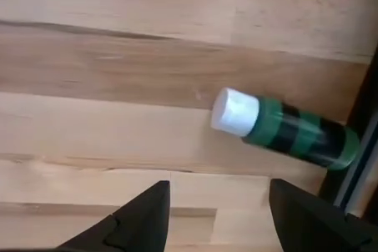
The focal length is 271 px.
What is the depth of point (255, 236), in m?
0.27
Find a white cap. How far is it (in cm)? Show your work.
Location: (235, 112)
Opposite edges: (228, 131), (241, 94)
Span in pixels = sqrt((241 - 228)^2 + (131 - 94)^2) = 39 px
Physical span ≈ 2.6 cm
Depth = focal length * physical span / span in pixels = 271 * 2.6 / 39 = 18.1 cm
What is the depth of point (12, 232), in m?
0.23
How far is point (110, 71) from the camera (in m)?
0.18
